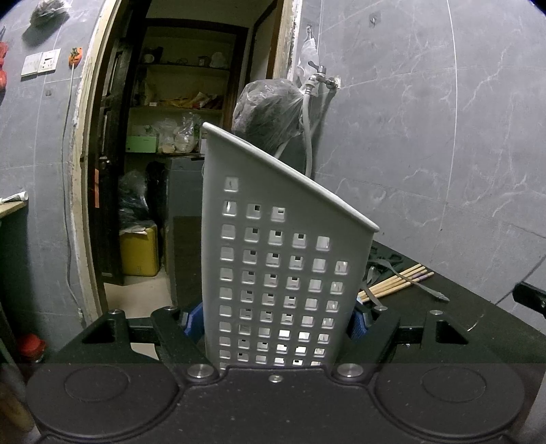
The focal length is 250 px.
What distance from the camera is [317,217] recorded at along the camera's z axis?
3.56 inches

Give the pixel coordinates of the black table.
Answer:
[461,328]

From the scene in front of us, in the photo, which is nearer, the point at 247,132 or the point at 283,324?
the point at 283,324

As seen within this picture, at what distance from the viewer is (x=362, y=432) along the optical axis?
40mm

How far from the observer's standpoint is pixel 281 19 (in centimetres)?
77.5

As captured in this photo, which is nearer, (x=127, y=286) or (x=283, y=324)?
(x=283, y=324)

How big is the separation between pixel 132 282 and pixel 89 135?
1203 mm

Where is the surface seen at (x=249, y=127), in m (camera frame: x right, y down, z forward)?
(-0.081, -0.323, 0.710)

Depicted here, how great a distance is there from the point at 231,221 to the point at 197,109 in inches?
81.08

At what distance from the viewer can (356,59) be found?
0.635 meters

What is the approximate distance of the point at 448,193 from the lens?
42.8 cm

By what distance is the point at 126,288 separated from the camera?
1.503m

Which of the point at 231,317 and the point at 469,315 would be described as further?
the point at 469,315

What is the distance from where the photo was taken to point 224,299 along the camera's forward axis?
10.3 centimetres

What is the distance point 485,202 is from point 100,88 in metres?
1.194

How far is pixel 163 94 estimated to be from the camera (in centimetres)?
169.4

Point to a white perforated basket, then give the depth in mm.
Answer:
(279,274), 98 mm

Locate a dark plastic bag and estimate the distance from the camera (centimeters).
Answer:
[269,115], 68.4 centimeters

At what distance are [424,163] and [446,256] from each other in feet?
0.679

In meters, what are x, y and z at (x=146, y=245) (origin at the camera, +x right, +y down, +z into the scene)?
(-0.895, 0.064, 1.597)
